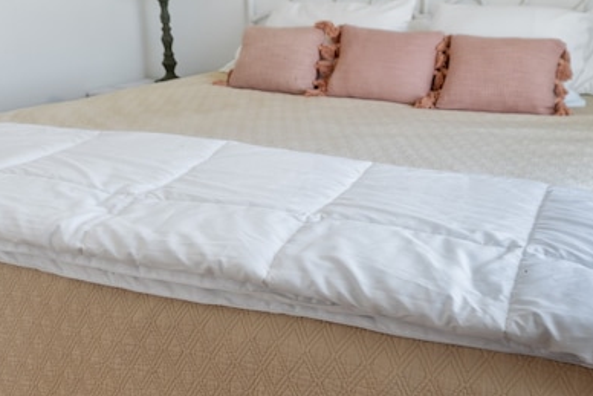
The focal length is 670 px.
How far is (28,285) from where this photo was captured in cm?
115

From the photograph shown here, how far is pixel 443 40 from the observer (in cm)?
235

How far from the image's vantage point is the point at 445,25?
8.03 ft

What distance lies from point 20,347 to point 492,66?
1600 millimetres

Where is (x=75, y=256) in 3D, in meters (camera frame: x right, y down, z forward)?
(-0.34, 0.09, 1.09)

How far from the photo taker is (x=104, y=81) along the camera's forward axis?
3.51 meters

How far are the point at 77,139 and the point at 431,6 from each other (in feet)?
5.67

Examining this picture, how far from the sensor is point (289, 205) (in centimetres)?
111

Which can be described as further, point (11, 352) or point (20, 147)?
point (20, 147)

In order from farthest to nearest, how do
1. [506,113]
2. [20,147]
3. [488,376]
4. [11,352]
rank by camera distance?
1. [506,113]
2. [20,147]
3. [11,352]
4. [488,376]

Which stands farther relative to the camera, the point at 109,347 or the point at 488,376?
the point at 109,347

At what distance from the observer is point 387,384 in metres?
0.86

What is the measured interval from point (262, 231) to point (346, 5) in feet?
6.37

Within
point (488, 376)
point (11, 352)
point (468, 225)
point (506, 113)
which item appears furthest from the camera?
point (506, 113)

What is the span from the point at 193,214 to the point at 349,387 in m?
0.38

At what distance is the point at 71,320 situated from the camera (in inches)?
43.8

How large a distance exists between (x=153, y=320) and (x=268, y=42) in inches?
68.1

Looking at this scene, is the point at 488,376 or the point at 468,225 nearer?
the point at 488,376

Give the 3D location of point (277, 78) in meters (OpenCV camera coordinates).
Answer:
(-0.07, -0.44, 2.48)

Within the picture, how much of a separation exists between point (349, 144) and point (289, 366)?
0.85 meters

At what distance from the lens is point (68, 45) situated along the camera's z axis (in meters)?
3.30

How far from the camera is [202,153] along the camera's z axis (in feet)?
4.71

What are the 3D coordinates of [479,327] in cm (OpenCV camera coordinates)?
(22, 16, 80)
